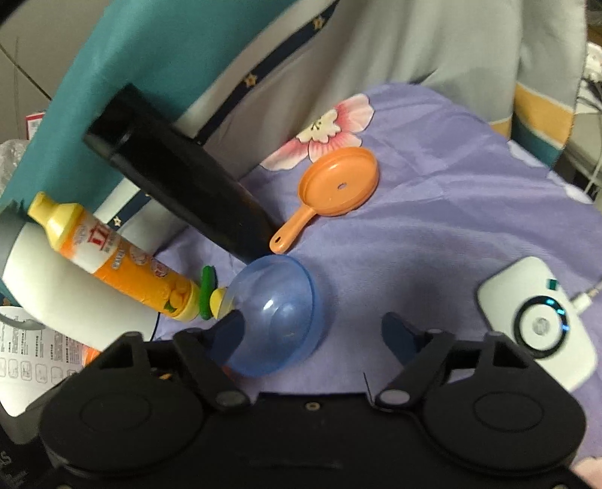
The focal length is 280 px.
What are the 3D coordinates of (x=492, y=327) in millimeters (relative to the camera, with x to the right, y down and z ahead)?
(118, 52, 150)

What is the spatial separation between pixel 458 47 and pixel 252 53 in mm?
290

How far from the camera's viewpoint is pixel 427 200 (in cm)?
23.6

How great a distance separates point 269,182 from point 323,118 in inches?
4.57

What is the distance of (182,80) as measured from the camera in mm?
201

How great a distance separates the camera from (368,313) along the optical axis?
0.216m

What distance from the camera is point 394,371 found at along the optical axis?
0.596 ft

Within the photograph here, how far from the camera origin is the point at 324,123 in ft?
1.142

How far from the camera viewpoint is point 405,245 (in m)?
0.227

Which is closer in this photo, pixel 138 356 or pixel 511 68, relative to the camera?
pixel 138 356

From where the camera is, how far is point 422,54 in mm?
302

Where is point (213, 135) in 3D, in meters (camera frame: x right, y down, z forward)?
(-0.108, -0.125, 0.277)

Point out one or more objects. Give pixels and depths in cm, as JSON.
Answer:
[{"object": "purple cloth", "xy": [433, 233], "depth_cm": 21.8}]

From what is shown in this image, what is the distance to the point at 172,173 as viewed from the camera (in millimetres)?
210

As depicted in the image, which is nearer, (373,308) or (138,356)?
(138,356)

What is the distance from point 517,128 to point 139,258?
1.762ft

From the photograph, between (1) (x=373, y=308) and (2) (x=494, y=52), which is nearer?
(1) (x=373, y=308)

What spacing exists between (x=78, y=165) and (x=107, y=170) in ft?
0.133
